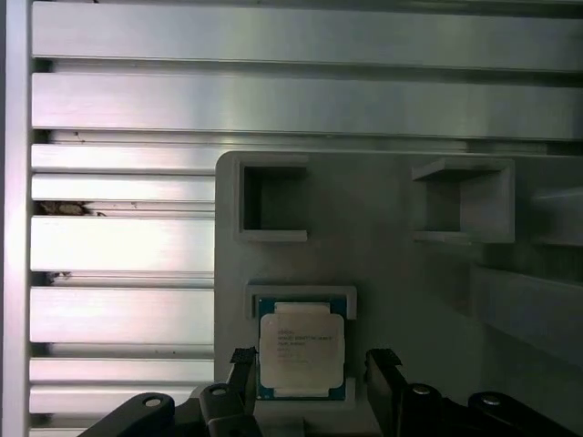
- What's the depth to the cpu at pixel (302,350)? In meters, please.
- Its depth is about 0.181 meters.
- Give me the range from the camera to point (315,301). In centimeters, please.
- Roughly 18.5 centimeters.
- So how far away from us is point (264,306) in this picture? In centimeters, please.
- The depth is 18.3 centimeters.
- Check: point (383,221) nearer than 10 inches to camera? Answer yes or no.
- Yes
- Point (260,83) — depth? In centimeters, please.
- Approximately 20.1 centimeters.
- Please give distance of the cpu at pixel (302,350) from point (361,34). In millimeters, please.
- 176 millimeters
